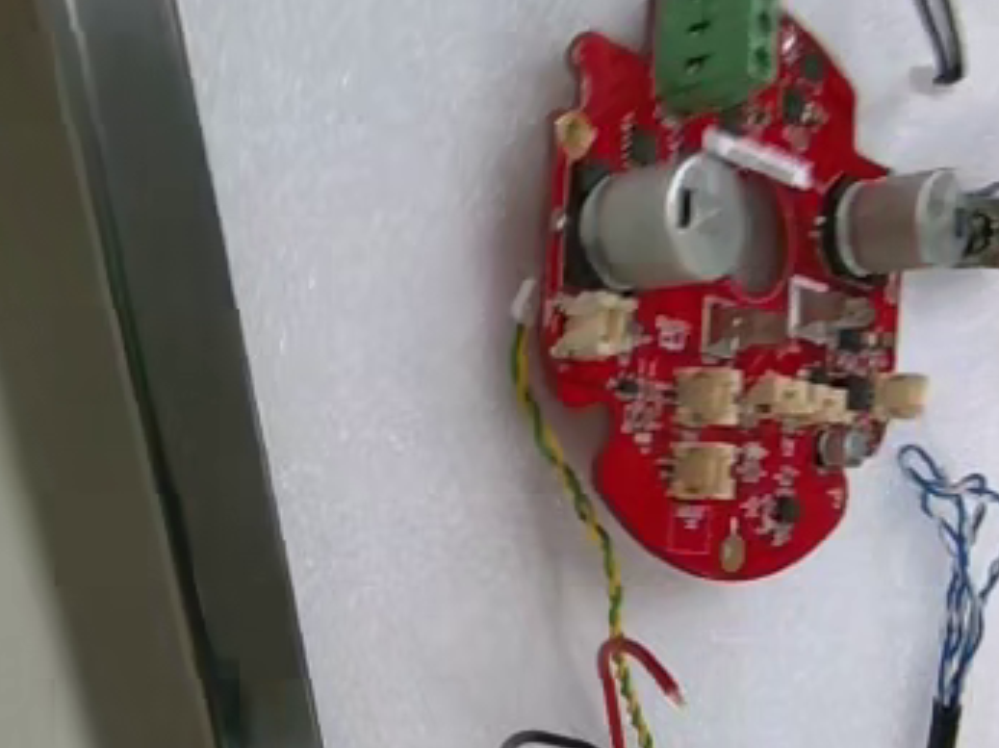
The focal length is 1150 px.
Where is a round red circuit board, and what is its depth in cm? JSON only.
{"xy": [781, 498], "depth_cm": 21.8}
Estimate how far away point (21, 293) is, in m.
0.133
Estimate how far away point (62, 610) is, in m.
0.143
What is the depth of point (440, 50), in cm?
15.9
